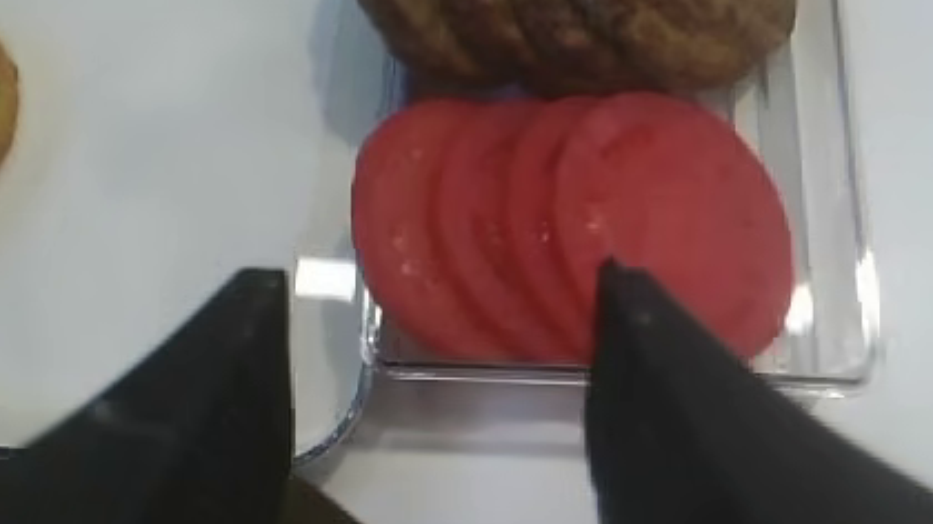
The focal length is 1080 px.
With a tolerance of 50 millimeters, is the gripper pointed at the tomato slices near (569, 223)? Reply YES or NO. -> NO
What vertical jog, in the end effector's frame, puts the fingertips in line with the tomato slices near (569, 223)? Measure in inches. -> 2.6 inches down
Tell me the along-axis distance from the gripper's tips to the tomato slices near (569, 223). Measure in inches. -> 6.4 inches
